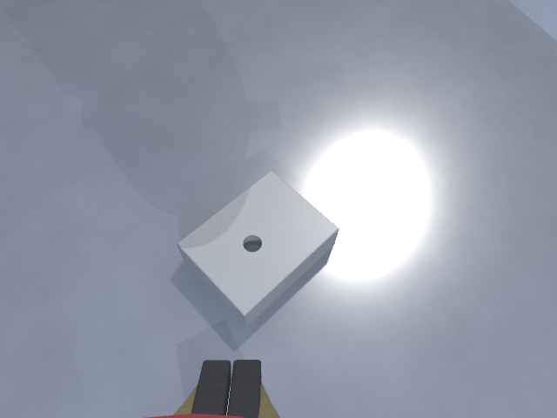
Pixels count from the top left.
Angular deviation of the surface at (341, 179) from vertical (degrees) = 90
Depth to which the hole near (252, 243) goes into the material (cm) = 1.2
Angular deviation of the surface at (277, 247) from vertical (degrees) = 90
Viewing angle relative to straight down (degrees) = 30
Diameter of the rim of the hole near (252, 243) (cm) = 1.0
